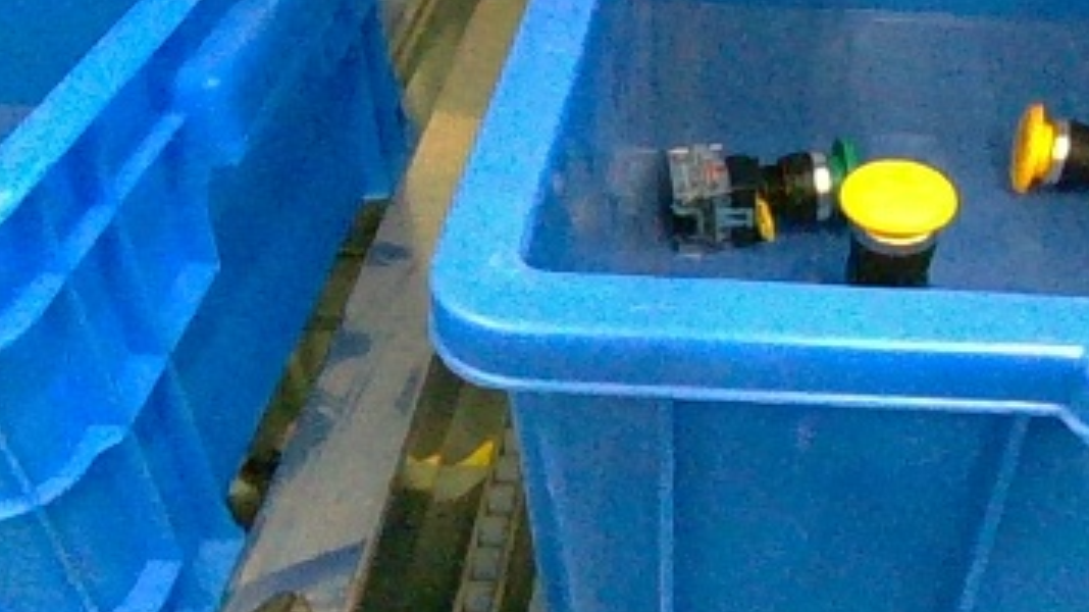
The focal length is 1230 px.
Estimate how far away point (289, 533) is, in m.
0.339
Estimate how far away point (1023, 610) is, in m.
0.279
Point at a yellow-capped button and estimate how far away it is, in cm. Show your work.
Pixel: (891, 197)
Edge pixels: (839, 200), (955, 200)
Size in the image = 955 - 839 = 116 px
Actual size ≈ 4.0 cm
Distance from the camera = focal length × actual size / size in the image = 1230 × 4.0 / 116 = 42.4 cm
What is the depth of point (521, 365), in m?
0.216
